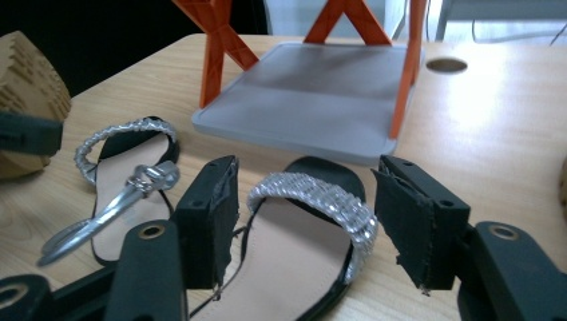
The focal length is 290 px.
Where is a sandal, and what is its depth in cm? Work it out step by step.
Pixel: (312, 229)
Edges: (245, 231), (349, 282)
Span in pixels = sqrt((349 - 245)^2 + (282 - 231)^2) = 116 px
Real span ≈ 8.2 cm
Distance from the camera = focal length * real span / span in pixels = 290 * 8.2 / 116 = 20.5 cm
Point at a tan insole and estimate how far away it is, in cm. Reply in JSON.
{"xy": [298, 245], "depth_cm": 20.1}
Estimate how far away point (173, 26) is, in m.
1.21
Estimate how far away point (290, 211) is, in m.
0.22
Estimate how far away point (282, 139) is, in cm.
29.9
